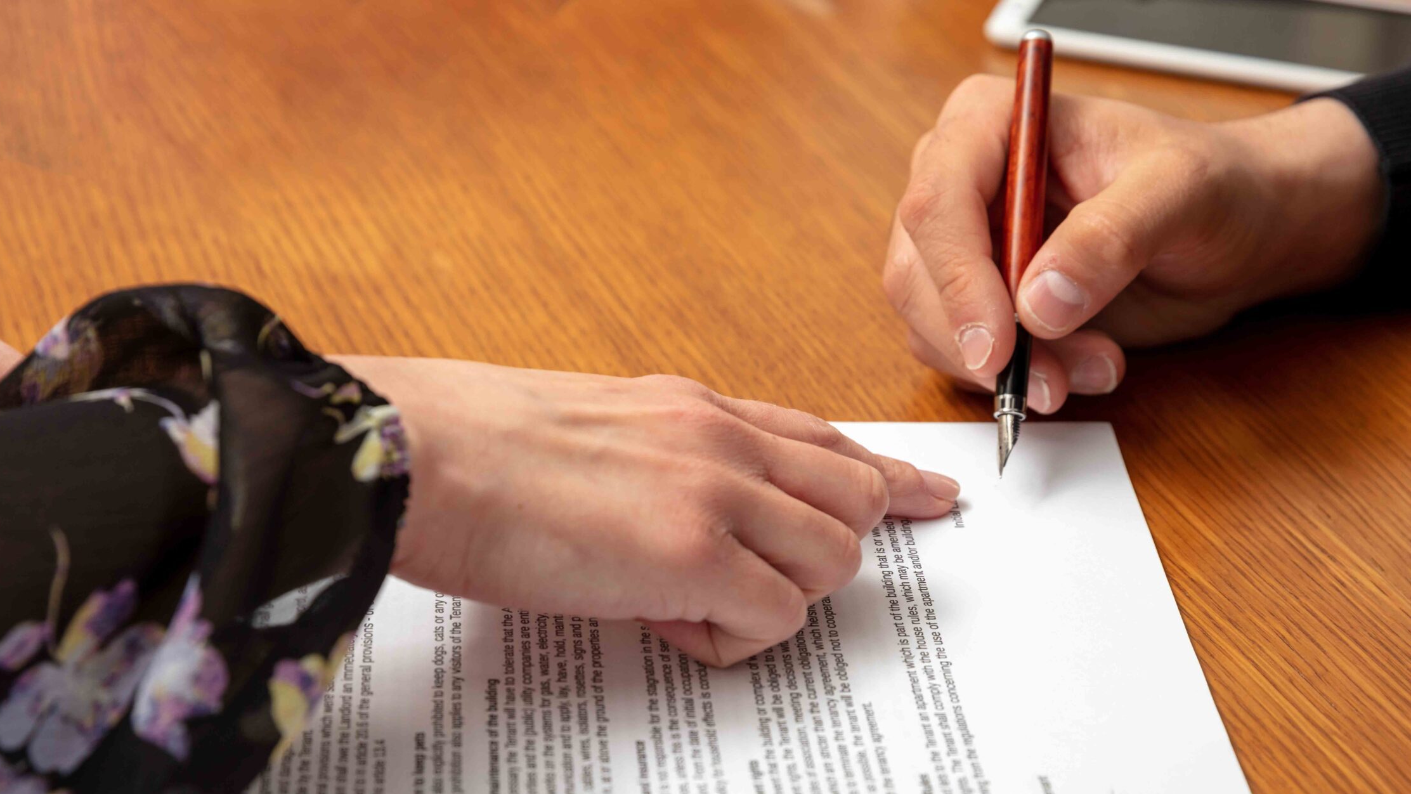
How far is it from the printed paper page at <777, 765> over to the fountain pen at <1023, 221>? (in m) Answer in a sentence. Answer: The printed paper page at <777, 765> and the fountain pen at <1023, 221> are 0.174 metres apart.
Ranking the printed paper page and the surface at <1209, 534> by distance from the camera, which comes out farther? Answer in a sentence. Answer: Between the printed paper page and the surface at <1209, 534>, the more distant from the lens is the surface at <1209, 534>.
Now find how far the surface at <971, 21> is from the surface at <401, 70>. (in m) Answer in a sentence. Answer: The estimated distance from the surface at <971, 21> to the surface at <401, 70> is 0.205 metres.
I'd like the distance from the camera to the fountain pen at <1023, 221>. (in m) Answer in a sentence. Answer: The distance between the lens and the fountain pen at <1023, 221> is 0.479 metres.
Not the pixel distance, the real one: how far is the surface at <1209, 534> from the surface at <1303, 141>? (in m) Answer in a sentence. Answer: In the real scene, the surface at <1209, 534> and the surface at <1303, 141> are separated by 0.138 metres, point to point.
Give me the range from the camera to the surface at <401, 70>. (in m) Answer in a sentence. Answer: Relative to the camera, the surface at <401, 70> sits at a depth of 0.616 metres.
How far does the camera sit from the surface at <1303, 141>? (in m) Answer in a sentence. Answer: Judging by eye, the surface at <1303, 141> is 0.523 metres from the camera.
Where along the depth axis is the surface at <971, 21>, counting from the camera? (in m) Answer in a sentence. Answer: From the lens, the surface at <971, 21> is about 0.652 metres away.
